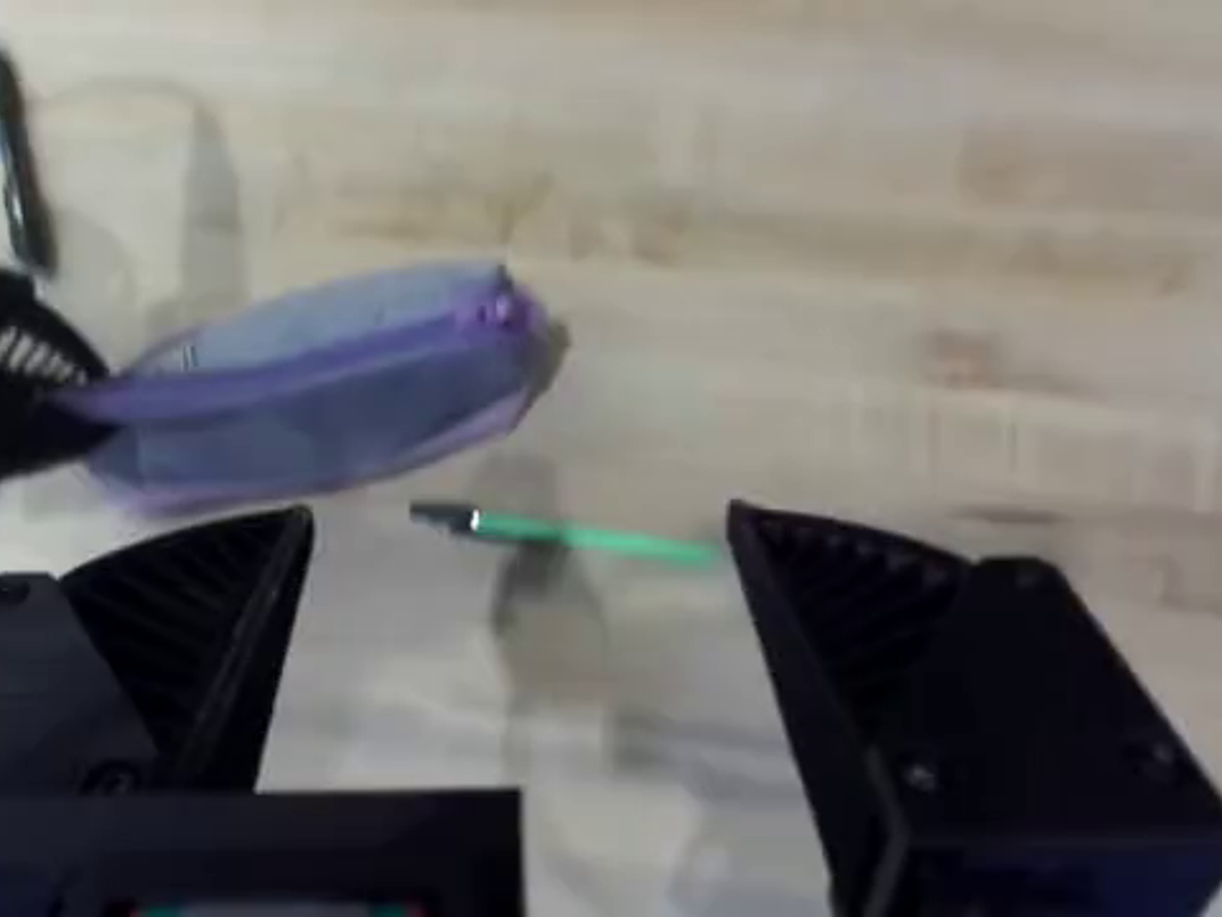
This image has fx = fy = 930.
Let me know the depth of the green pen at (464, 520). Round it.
Somewhere near 44 cm.

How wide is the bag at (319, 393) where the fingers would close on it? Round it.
Around 9 cm across.

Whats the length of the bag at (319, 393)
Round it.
It comes to about 20 cm.

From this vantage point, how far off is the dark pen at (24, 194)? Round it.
The depth is 49 cm.

